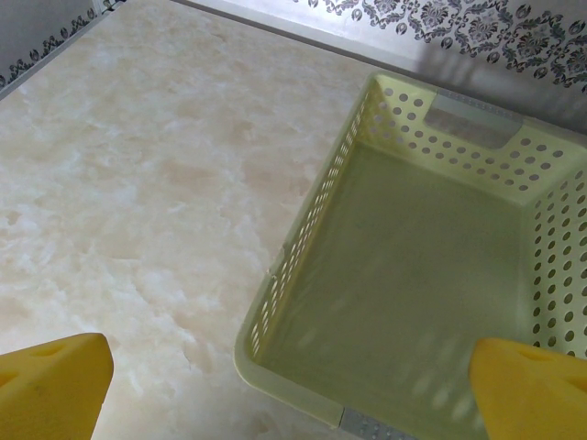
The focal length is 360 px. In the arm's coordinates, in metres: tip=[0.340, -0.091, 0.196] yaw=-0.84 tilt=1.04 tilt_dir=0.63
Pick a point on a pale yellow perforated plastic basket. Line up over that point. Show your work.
Pale yellow perforated plastic basket: at (435, 240)
Going straight down, the gripper lands at: (245, 416)
Offset right in the image ≈ 0.167 m
Offset up in the image ≈ 0.149 m
Image right, in the arm's axes = (cos(yaw), sin(yaw)) = (cos(-0.84), sin(-0.84)) = (0.667, -0.745)
Image up, in the arm's axes = (-sin(yaw), cos(yaw)) = (0.745, 0.667)
Move = offset right * image right + offset up * image up = 0.167 * (0.667, -0.745) + 0.149 * (0.745, 0.667) = (0.222, -0.025) m
Target = tip + move = (0.340, -0.091) + (0.222, -0.025) = (0.562, -0.116) m
Distance to move = sqrt(0.222^2 + (-0.025)^2) = 0.223 m
Lined up to begin with (within 0.02 m)? 0.223 >= 0.02, so no
